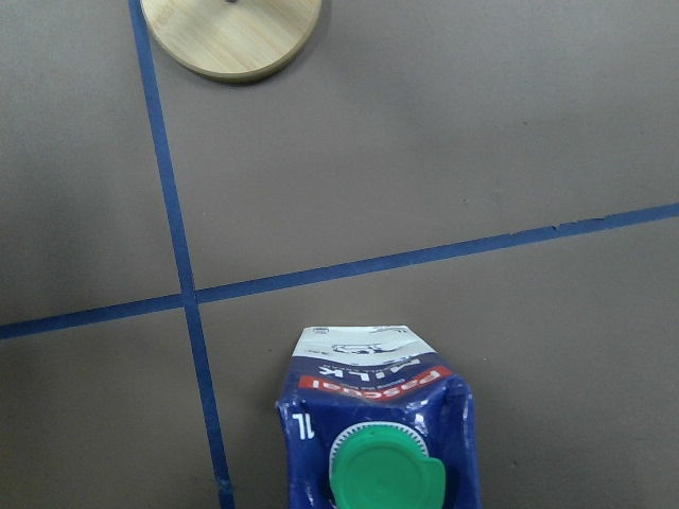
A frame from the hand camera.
point 171,106 distance to camera: 0.35 m
point 27,238 camera distance: 0.35 m
point 72,409 / point 621,120 distance: 0.44 m
camera depth of point 621,120: 0.36 m
viewer distance to point 72,409: 0.35 m
viewer distance to point 492,171: 0.35 m
